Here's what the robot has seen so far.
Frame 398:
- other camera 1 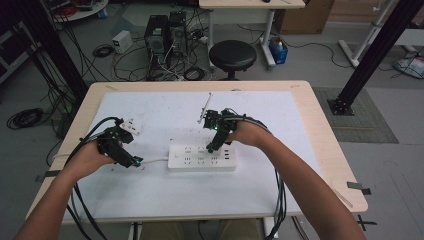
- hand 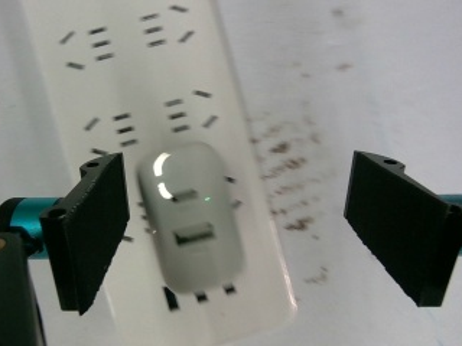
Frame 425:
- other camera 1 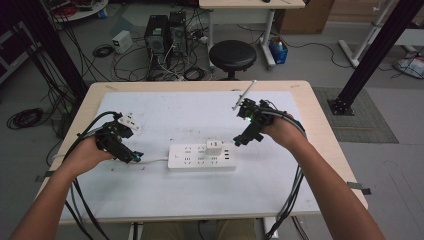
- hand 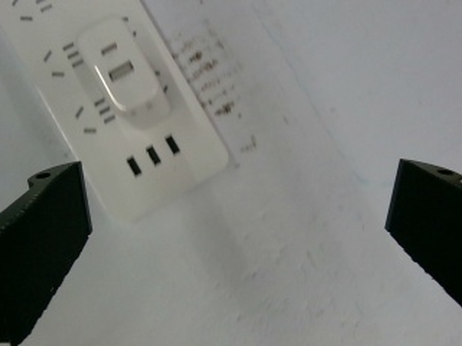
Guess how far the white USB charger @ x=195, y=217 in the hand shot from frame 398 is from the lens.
147 mm
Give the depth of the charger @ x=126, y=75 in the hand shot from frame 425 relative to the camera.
196 mm
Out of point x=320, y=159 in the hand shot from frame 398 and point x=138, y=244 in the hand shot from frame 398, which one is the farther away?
point x=320, y=159 in the hand shot from frame 398
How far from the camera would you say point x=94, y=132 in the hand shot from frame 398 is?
141 mm
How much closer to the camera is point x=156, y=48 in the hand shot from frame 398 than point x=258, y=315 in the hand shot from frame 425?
84 mm
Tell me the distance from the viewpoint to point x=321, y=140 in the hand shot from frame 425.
248 mm
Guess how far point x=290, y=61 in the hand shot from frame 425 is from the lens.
248 mm
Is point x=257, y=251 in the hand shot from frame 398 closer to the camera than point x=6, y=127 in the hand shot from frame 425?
yep
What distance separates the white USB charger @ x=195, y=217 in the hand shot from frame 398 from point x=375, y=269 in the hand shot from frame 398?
116 mm
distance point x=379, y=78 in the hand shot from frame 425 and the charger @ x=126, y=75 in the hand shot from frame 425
196 mm
